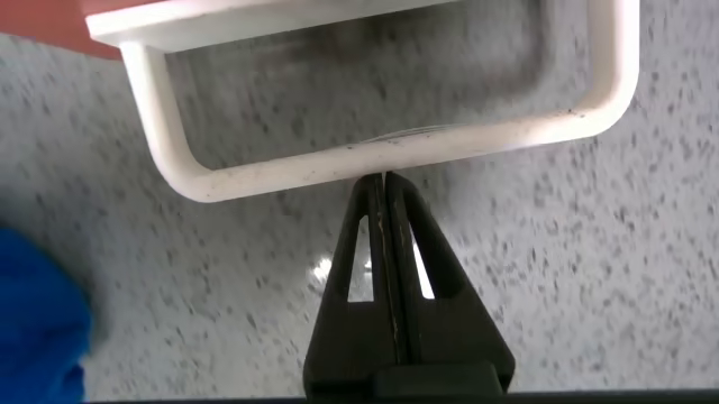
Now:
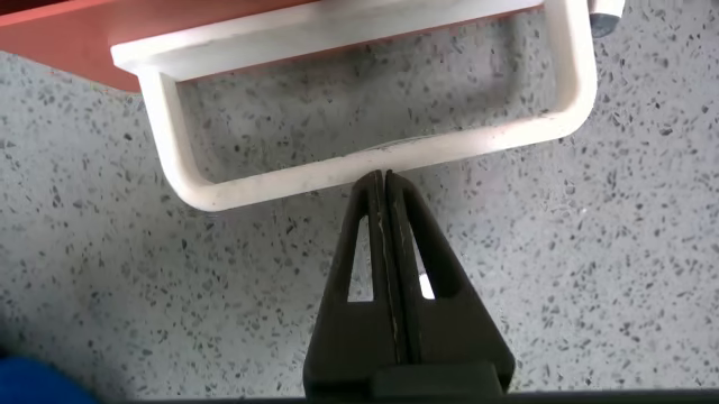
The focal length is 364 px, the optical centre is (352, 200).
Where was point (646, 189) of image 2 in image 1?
[667, 55]
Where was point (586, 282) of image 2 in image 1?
[586, 160]
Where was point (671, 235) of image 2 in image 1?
[686, 111]
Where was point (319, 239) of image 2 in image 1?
[292, 92]
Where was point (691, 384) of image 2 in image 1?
[680, 275]
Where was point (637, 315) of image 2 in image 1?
[636, 200]
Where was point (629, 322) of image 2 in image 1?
[626, 207]
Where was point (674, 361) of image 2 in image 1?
[667, 252]
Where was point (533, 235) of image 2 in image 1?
[532, 102]
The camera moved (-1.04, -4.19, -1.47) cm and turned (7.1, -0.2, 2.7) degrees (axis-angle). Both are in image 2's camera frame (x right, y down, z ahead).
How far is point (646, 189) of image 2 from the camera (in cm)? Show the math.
Same point in image 1: (667, 55)
Lens distortion: small
Corrected for the turn = (667, 55) rotated by (-7.1, 0.2, -2.7) degrees = (650, 91)
Disparity in y = 91 - 189 = -98 px
Pixels from centre = 91 - 200 = -109 px
Depth = (focal length * move down - pixels from centre * move ahead) / disparity = (364 * (-4.19) - (-109) * (-1.47)) / (-98) = (-1525.16 - 160.23) / (-98) = -1685.39 / (-98) = 17.2 cm
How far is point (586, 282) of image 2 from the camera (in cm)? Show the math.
Same point in image 1: (586, 160)
Lens distortion: small
Corrected for the turn = (586, 160) rotated by (-7.1, 0.2, -2.7) degrees = (585, 194)
Disparity in y = 194 - 282 = -88 px
Pixels from centre = 194 - 200 = -6 px
Depth = (focal length * move down - pixels from centre * move ahead) / disparity = (364 * (-4.19) - (-6) * (-1.47)) / (-88) = (-1525.16 - 8.82) / (-88) = -1533.98 / (-88) = 17.4 cm
